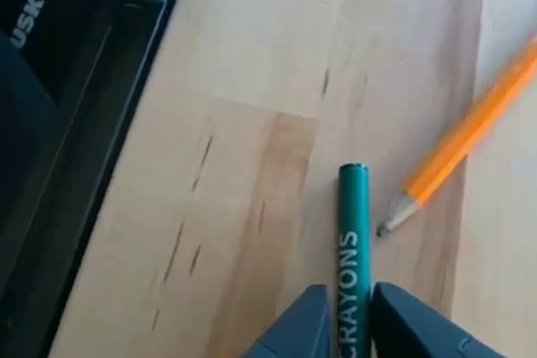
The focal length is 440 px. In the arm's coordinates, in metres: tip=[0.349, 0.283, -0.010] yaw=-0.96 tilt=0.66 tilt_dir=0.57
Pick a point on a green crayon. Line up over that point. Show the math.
Green crayon: pixel (352, 253)
Where the gripper would land: (350, 301)
Offset right in the picture: about -0.002 m
Offset up in the picture: about 0.006 m
Picture right, in the arm's axes = (cos(yaw), sin(yaw)) = (cos(-0.96), sin(-0.96)) = (0.574, -0.819)
Picture up, in the arm's axes = (-sin(yaw), cos(yaw)) = (0.819, 0.574)
Move = offset right * picture right + offset up * picture up = -0.002 * (0.574, -0.819) + 0.006 * (0.819, 0.574) = (0.004, 0.005) m
New position = tip + move = (0.349, 0.283) + (0.004, 0.005) = (0.353, 0.288) m
Length of the move = sqrt(0.004^2 + 0.005^2) = 0.006 m
Lined up before moving (within 0.02 m)? 0.006 < 0.02, so yes
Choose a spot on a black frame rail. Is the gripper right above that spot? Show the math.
Black frame rail: pixel (97, 184)
Where the gripper would land: (350, 301)
Offset right in the picture: about -0.057 m
Offset up in the picture: about 0.023 m
Picture right, in the arm's axes = (cos(yaw), sin(yaw)) = (cos(-0.96), sin(-0.96)) = (0.574, -0.819)
Picture up, in the arm's axes = (-sin(yaw), cos(yaw)) = (0.819, 0.574)
Move = offset right * picture right + offset up * picture up = -0.057 * (0.574, -0.819) + 0.023 * (0.819, 0.574) = (-0.014, 0.060) m
New position = tip + move = (0.349, 0.283) + (-0.014, 0.060) = (0.335, 0.343) m
Length of the move = sqrt((-0.014)^2 + 0.060^2) = 0.062 m
Lined up (within 0.02 m)? 0.062 >= 0.02, so no
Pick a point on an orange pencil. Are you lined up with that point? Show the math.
Orange pencil: pixel (496, 94)
Where the gripper would land: (350, 301)
Offset right in the picture: about 0.034 m
Offset up in the picture: about 0.047 m
Picture right, in the arm's axes = (cos(yaw), sin(yaw)) = (cos(-0.96), sin(-0.96)) = (0.574, -0.819)
Picture up, in the arm's axes = (-sin(yaw), cos(yaw)) = (0.819, 0.574)
Move = offset right * picture right + offset up * picture up = 0.034 * (0.574, -0.819) + 0.047 * (0.819, 0.574) = (0.058, -0.001) m
New position = tip + move = (0.349, 0.283) + (0.058, -0.001) = (0.407, 0.282) m
Length of the move = sqrt(0.058^2 + (-0.001)^2) = 0.058 m
Lined up (within 0.02 m)? 0.058 >= 0.02, so no
